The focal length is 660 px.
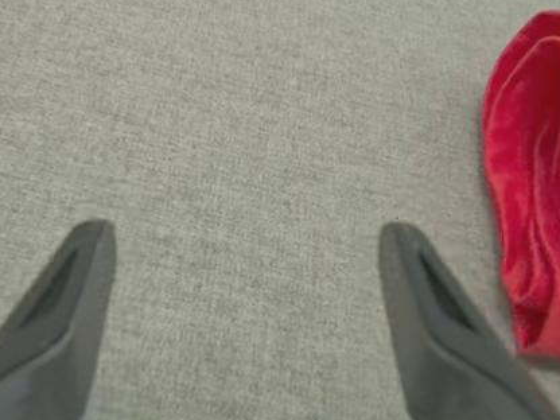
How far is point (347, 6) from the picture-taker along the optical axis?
24.6cm

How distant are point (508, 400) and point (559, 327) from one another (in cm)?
8.8

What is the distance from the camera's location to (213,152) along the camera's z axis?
17.7 cm

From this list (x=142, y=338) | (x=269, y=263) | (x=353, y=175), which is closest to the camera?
(x=142, y=338)

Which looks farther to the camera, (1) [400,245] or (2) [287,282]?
(2) [287,282]

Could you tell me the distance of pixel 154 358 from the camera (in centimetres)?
13.7

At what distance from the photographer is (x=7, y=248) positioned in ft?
0.466

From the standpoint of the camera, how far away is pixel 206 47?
20.6cm

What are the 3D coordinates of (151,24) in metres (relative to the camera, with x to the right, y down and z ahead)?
(-0.041, -0.059, 0.205)

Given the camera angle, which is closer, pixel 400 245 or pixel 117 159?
pixel 400 245

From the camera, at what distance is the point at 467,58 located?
0.243m

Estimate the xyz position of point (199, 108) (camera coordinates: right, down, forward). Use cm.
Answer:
(-2.3, -2.9, 18.7)

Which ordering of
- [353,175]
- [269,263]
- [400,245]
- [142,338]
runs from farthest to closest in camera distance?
[353,175]
[269,263]
[142,338]
[400,245]

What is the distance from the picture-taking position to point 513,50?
21.3 cm

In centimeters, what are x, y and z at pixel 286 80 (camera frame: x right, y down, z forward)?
(0.2, -4.1, 20.6)

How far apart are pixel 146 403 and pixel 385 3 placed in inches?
7.27

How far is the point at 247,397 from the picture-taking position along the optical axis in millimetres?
138

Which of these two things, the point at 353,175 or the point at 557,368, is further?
the point at 353,175

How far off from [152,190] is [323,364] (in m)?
0.059

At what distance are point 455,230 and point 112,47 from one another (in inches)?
4.44

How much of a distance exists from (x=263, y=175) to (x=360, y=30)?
8.7 cm

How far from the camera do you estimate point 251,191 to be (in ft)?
0.564

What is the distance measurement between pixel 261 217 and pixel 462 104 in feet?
0.303
